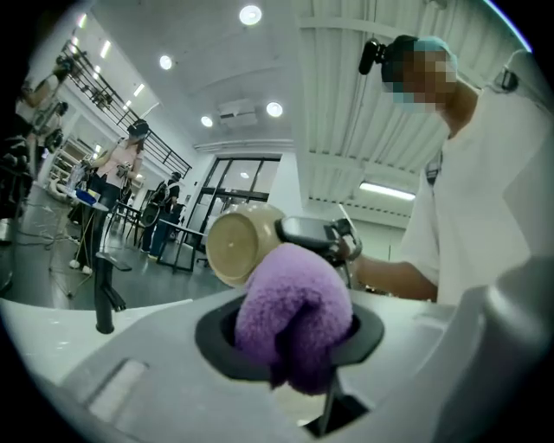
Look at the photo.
Q: Need to know the nearer one: the point at (259, 192) or the point at (232, 163). Reply in plain English.
A: The point at (259, 192), I think.
Q: From where the camera is, is the point at (212, 283) the more distant one compared to the point at (318, 175)? Reply YES or NO.
A: NO
Q: What distance separates the point at (194, 136) from the camera (centimeters)? A rough figure will do. Reply in plain English.
A: The depth is 540 centimetres.
Q: depth of the point at (197, 259)
Use centimeters. A rough figure will do. Reply in plain English.
A: Around 314 centimetres.
